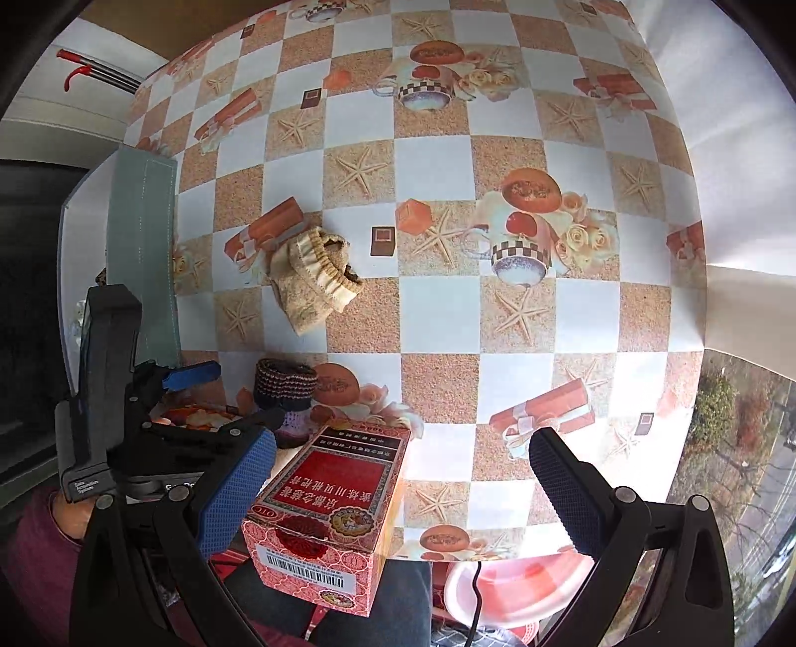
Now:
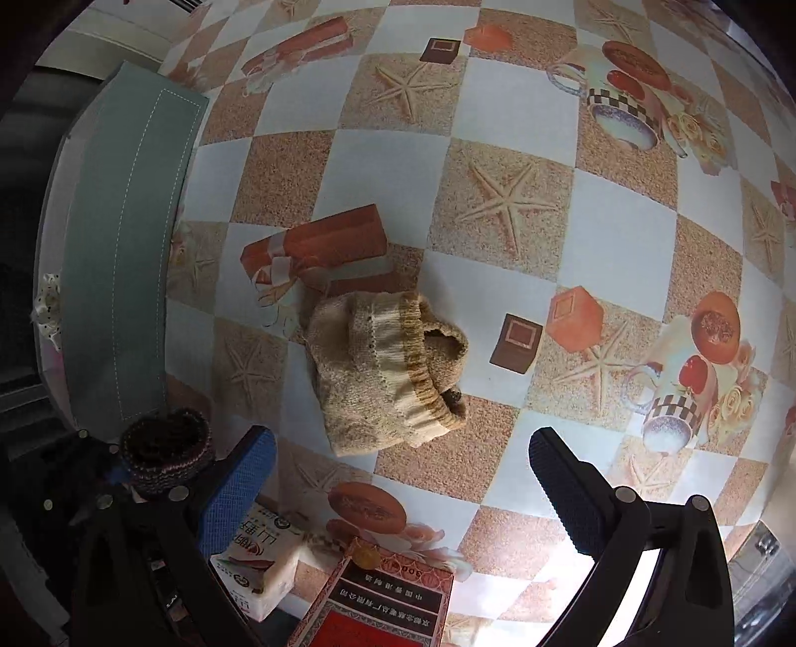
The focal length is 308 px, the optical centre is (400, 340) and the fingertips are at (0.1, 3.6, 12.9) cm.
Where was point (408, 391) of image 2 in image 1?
[321, 272]
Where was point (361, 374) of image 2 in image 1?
[298, 274]
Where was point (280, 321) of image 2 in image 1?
[255, 276]
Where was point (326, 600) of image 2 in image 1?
[309, 446]
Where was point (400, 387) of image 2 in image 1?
[317, 272]
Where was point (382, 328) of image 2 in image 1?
[303, 247]
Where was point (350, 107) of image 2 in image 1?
[268, 148]
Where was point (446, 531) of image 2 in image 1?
[388, 385]
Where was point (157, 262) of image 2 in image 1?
[166, 274]
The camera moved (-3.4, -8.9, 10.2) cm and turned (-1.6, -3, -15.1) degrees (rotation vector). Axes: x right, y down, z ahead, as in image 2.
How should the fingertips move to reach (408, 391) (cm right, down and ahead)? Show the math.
In image 1: (321, 272)
Lens distortion: small
Corrected for the turn = (321, 272) rotated by (1.6, 3, 15.1) degrees = (359, 248)
Disparity in y = 248 − 391 = -143 px
Pixels from centre = 248 − 340 = -92 px
Depth = (focal length × move down − pixels from centre × move ahead) / disparity = (308 × (-8.9) − (-92) × 10.2) / (-143) = (-2741.2 − (-938.4)) / (-143) = -1802.8 / (-143) = 12.6 cm
Right of the camera = (x − centre x) × depth / focal length = (408 − 400) × 12.6 / 308 = 0.3 cm
Down from the camera = (y − centre y) × depth / focal length = (391 − 340) × 12.6 / 308 = 2.1 cm
Offset = (right, down, depth) − fingertips = (0.3, 2.1, 12.6) − (0.1, 3.6, 12.9) = (0.2, -1.5, -0.3) cm
Between the fingers? maybe
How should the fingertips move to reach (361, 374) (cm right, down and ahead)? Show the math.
In image 1: (298, 274)
Lens distortion: too large to triangulate
Estimated depth ≈ 12.3 cm
Right of the camera = (x − centre x) × depth / focal length = (361 − 400) × 12.3 / 308 = -1.6 cm
Down from the camera = (y − centre y) × depth / focal length = (374 − 340) × 12.3 / 308 = 1.4 cm
Offset = (right, down, depth) − fingertips = (-1.6, 1.4, 12.3) − (0.1, 3.6, 12.9) = (-1.7, -2.2, -0.6) cm
Between the fingers? no
